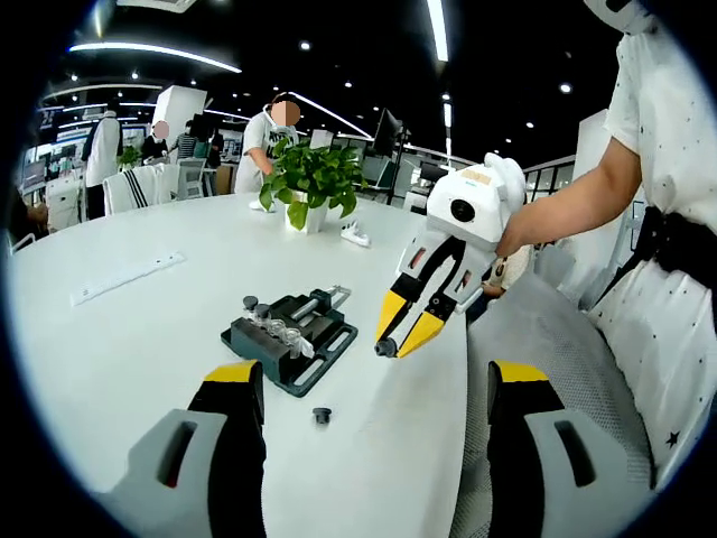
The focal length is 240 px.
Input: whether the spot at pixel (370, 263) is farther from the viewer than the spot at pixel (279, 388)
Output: Yes.
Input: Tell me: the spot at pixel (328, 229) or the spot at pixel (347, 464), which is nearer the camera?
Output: The spot at pixel (347, 464).
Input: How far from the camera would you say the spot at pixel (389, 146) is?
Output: 183.8 cm.
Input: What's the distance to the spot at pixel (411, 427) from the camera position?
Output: 20.8 cm.
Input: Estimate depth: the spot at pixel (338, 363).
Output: 27.8 cm.
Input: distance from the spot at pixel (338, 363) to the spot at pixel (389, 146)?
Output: 193.2 cm.
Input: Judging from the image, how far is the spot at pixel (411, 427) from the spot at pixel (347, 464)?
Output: 8.4 cm.
